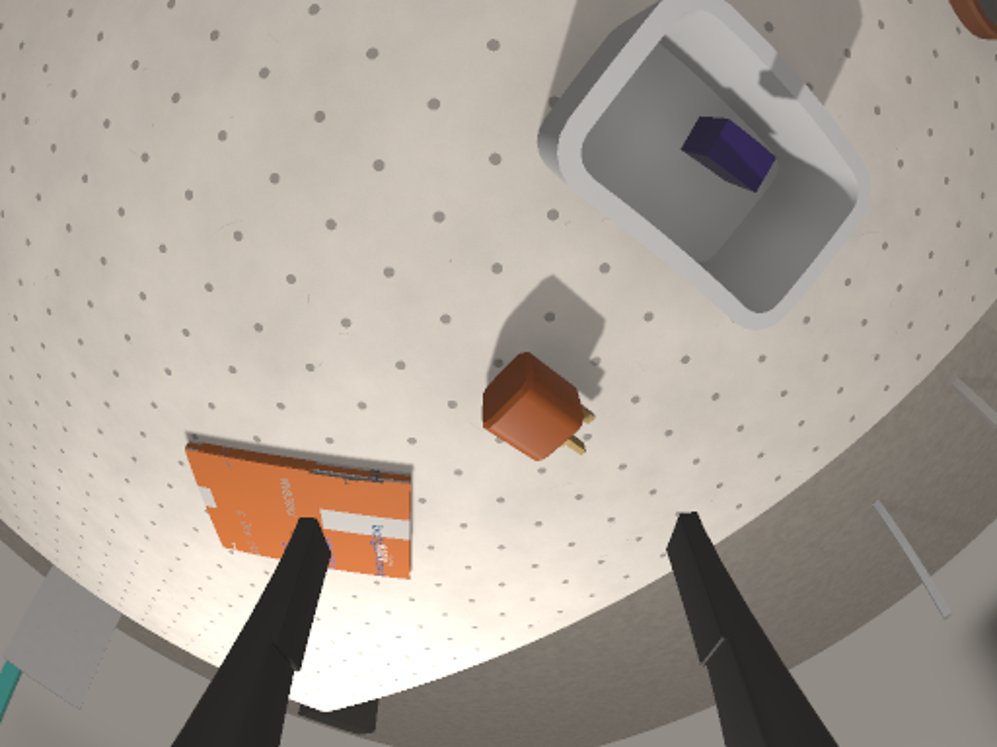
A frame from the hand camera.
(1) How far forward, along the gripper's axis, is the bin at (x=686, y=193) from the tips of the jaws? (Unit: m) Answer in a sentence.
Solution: In the gripper's forward direction, the gap from the tips to the bin measures 0.139 metres.
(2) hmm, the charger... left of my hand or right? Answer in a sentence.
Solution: The lateral correction needed for the charger is to the right.
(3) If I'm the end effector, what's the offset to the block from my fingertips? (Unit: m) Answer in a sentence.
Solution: Expressed in the hand's own frame, the displacement to the block is 0.101 metres to the right, 0.103 metres up and 0.107 metres forward.
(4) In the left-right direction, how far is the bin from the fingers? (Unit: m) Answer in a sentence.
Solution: The lateral shift required before the jaws line up with the bin is 0.095 metres to the right.
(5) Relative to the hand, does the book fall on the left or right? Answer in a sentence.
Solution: For alignment with the book, the direction of travel is left.
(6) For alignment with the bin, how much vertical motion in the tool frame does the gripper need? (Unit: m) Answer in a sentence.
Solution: The up/down offset of the bin from the tool axis, in the gripper frame, is 0.078 metres up.
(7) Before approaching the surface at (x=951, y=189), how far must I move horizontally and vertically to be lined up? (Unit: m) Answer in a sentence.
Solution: The lateral and vertical move bringing the gripper in line with the surface at (x=951, y=189) is 0.314 metres to the right and 0.117 metres up.
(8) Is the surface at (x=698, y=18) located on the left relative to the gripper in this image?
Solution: no
